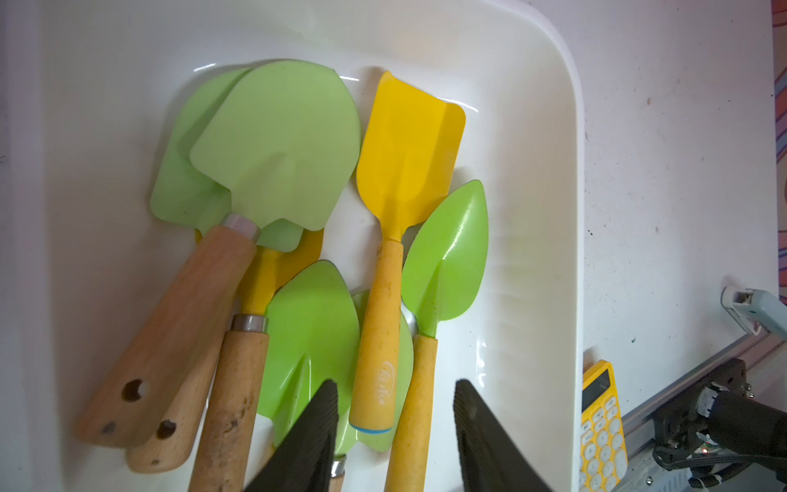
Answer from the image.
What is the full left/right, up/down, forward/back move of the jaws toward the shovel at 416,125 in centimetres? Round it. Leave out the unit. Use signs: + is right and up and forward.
[1, 7, 13]

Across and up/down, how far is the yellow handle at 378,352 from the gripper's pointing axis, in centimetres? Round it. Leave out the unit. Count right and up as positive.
[-1, -3]

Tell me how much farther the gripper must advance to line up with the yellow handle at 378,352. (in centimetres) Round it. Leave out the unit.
5

